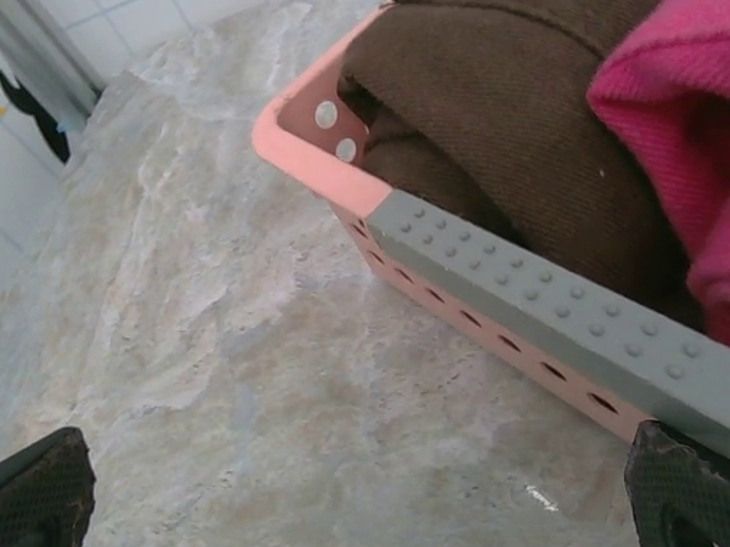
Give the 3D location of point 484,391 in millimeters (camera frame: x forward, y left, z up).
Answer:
(181, -38, -38)

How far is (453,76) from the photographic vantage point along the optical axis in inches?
5.08

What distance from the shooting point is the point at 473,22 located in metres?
0.132

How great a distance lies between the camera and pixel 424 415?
7.21 inches

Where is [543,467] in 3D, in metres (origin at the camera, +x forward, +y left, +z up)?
(0.161, -0.051, -0.055)

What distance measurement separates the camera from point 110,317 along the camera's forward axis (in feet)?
0.886

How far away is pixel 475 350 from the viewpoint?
19.1 cm

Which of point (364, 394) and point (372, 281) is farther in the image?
point (372, 281)

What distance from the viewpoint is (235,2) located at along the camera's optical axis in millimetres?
440

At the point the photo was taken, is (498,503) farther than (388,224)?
Yes

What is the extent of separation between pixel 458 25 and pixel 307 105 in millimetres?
59

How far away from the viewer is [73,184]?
0.367 metres

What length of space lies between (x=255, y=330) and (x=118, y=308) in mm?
86

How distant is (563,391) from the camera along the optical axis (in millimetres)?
160

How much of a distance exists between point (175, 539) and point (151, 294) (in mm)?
121

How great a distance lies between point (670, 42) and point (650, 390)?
57 millimetres

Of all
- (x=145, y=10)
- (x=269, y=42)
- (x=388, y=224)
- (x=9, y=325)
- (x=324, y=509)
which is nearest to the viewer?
(x=388, y=224)
